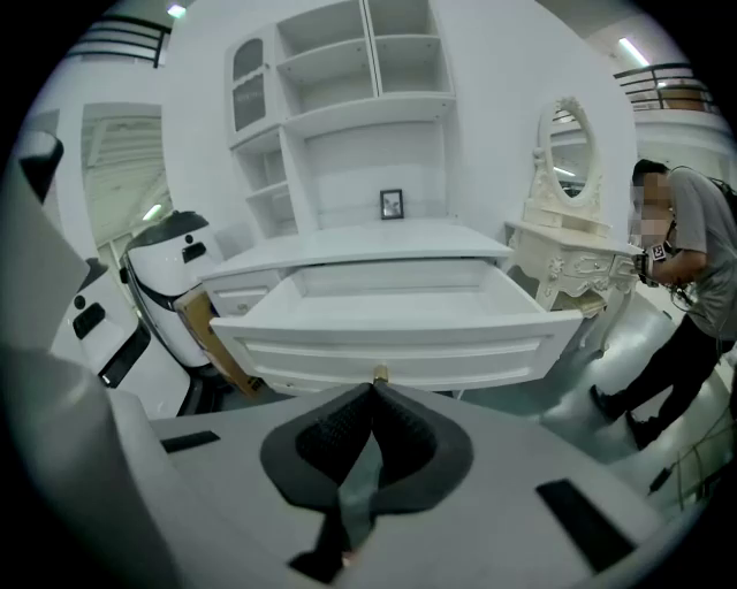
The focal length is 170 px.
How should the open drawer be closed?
Push its front gently and straight back until it sits flush with the desk.

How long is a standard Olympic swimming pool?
50 metres

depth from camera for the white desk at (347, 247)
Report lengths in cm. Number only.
47.7

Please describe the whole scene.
A gripper with dark fingers is in front of a white desk with shelves above it and a drawer pulled open. To the right are an ornate vanity with an oval mirror and a person in a grey shirt holding a device. White and black machines stand on the left.

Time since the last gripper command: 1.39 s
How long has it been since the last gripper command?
1.39 s

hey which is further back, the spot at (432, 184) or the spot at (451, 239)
spot at (432, 184)

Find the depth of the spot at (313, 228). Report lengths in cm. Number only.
90.7

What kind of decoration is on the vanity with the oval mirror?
Ornate carved scrollwork

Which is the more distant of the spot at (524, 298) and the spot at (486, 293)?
spot at (486, 293)

